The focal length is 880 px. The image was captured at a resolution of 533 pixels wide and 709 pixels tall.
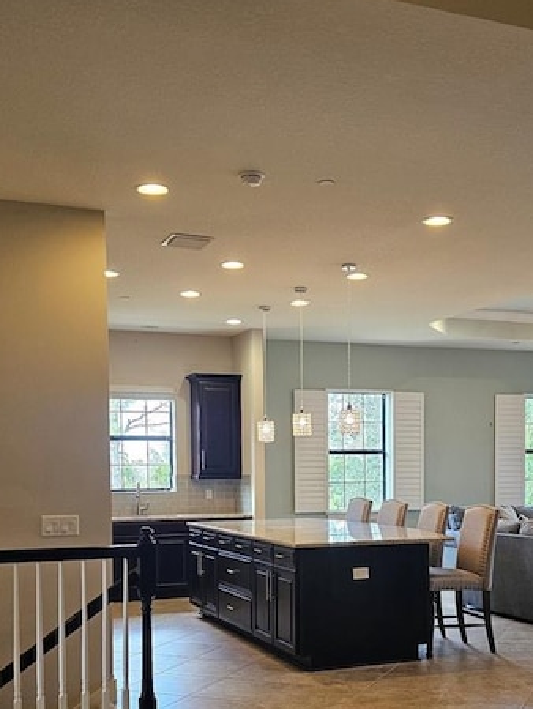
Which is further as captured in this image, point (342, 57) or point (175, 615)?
point (175, 615)

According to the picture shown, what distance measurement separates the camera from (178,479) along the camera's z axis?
9.52 meters

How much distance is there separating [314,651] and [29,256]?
303 cm

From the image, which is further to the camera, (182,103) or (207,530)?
(207,530)

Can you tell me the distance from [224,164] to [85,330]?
126 centimetres

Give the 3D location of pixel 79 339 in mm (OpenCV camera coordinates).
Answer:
(-1018, -70, 4876)

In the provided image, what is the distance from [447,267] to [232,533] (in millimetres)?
2586

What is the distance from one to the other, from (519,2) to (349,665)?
13.8 feet

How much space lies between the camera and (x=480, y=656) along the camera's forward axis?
5990mm

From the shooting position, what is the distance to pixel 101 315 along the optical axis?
195 inches

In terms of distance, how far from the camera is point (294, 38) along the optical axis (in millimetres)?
3066

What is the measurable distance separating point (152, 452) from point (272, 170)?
5.61 m

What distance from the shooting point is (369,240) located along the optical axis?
568 centimetres

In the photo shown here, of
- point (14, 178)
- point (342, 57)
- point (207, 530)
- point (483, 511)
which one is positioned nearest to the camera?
point (342, 57)

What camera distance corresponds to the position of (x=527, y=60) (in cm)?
320

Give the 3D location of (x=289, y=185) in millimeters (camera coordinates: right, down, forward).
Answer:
(118, -840, 4607)

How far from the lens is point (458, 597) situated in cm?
656

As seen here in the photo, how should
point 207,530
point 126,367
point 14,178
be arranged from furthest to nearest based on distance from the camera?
point 126,367, point 207,530, point 14,178

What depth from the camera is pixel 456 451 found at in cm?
1037

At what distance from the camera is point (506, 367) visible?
10778 mm

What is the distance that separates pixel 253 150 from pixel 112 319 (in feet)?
16.1

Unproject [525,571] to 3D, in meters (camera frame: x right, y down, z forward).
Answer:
(2.20, 1.83, 7.21)

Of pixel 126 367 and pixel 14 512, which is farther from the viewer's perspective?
pixel 126 367
